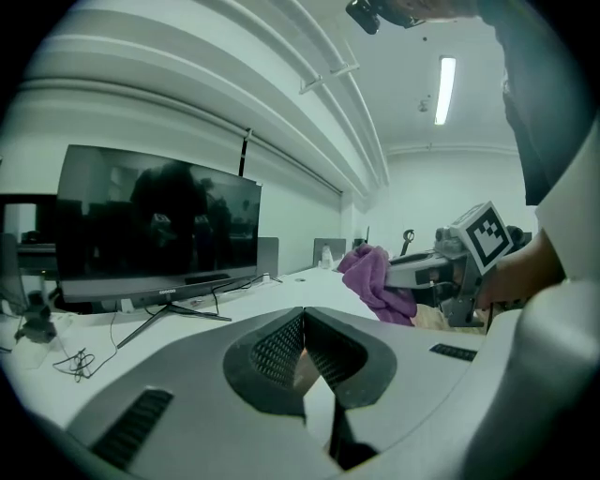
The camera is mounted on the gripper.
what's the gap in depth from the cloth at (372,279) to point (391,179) 2.31 meters.
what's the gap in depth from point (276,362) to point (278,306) 0.44 meters.
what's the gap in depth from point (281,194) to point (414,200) 1.04 meters.
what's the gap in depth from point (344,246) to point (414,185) 0.52 meters.
